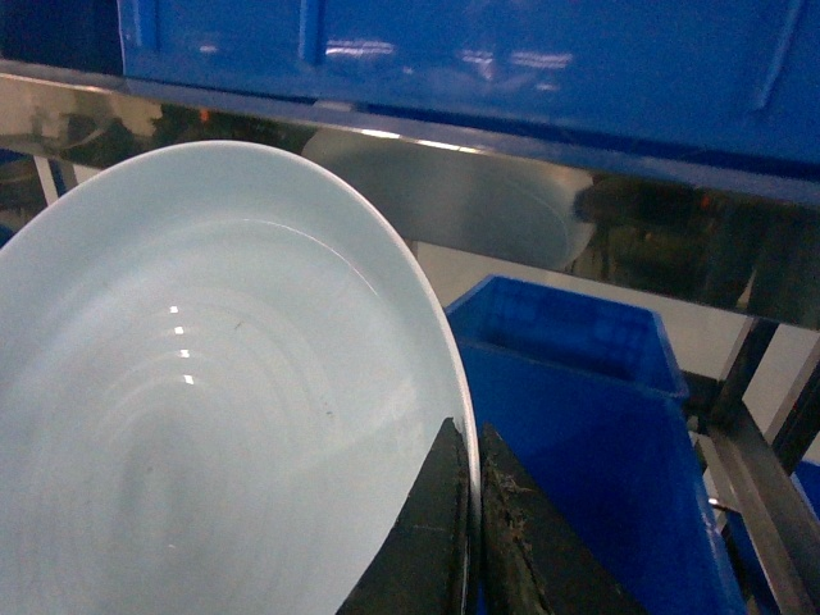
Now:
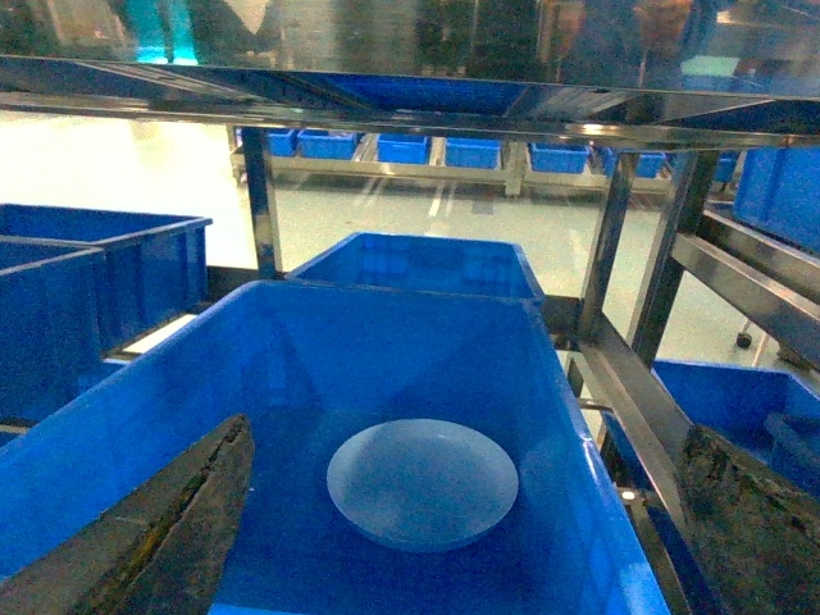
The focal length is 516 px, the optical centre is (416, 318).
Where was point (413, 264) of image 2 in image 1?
[542, 314]
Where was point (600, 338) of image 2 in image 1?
[734, 428]
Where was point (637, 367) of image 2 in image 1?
[775, 470]
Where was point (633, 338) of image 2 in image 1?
[775, 438]
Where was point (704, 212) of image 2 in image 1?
out of view
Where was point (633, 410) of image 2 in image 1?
[765, 521]
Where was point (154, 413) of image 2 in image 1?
hidden
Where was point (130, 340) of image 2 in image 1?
hidden
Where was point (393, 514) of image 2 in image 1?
hidden
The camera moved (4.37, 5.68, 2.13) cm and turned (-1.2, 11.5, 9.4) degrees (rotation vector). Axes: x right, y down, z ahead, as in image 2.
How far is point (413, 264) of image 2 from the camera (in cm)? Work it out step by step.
Match in image 1: (542, 314)
Lens distortion: small
With the camera's turn undone = (542, 314) rotated by (1.2, -11.5, -9.4) degrees = (433, 292)
Parallax in y = 292 - 264 = 28 px
Pixels from centre = 292 - 318 = -26 px
Depth = (focal length * move down - pixels from centre * move ahead) / parallax = (516 * 5.68 - (-26) * 2.13) / 28 = (2930.88 - (-55.38)) / 28 = 2986.26 / 28 = 106.7 cm
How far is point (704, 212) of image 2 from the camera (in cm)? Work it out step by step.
Match in image 1: out of view, so can't triangulate
Estimated depth ~ 83.2 cm
